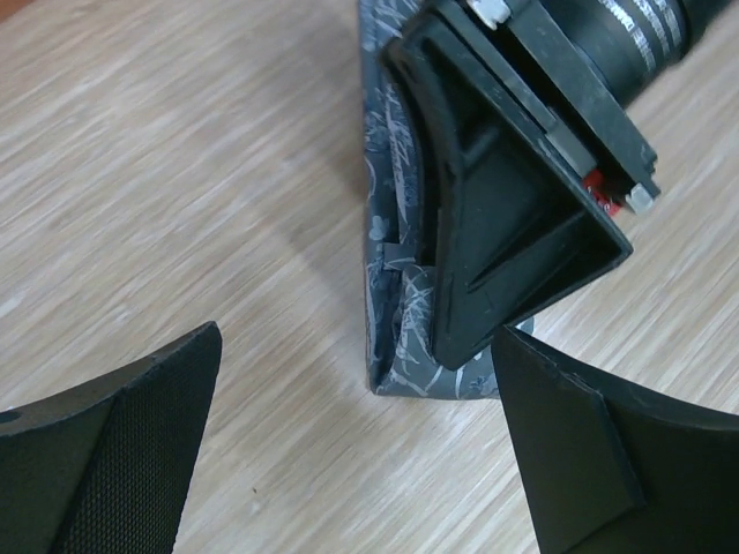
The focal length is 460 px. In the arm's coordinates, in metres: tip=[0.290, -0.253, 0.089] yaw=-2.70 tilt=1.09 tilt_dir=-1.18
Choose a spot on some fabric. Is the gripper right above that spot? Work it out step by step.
Fabric: at (404, 368)
Going straight down, the gripper lands at: (347, 347)
Gap right in the picture ~ 0.022 m
Gap up in the picture ~ -0.010 m
Picture right, in the arm's axes = (cos(yaw), sin(yaw)) = (cos(-2.70), sin(-2.70)) = (-0.904, -0.427)
Picture up, in the arm's axes = (-sin(yaw), cos(yaw)) = (0.427, -0.904)
Move = gap right * picture right + gap up * picture up = 0.022 * (-0.904, -0.427) + (-0.010) * (0.427, -0.904) = (-0.024, 0.000) m
Goal = tip + move = (0.290, -0.253) + (-0.024, 0.000) = (0.266, -0.253) m
Length of the move = sqrt((-0.024)**2 + 0.000**2) = 0.024 m
Lined up (within 0.02 m)? 0.024 >= 0.02, so no
